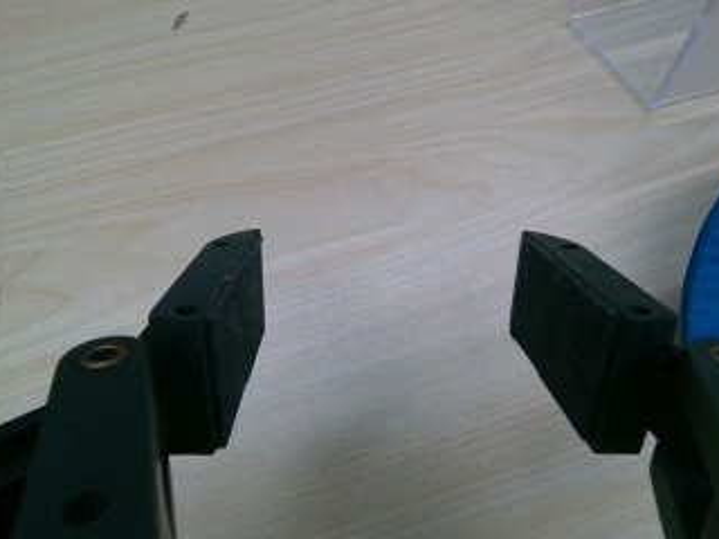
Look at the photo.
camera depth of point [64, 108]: 0.210 m
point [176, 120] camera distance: 0.203 m
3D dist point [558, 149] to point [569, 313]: 0.115 m
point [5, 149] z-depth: 0.200 m
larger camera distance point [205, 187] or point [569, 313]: Point [205, 187]
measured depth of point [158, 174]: 0.188 m
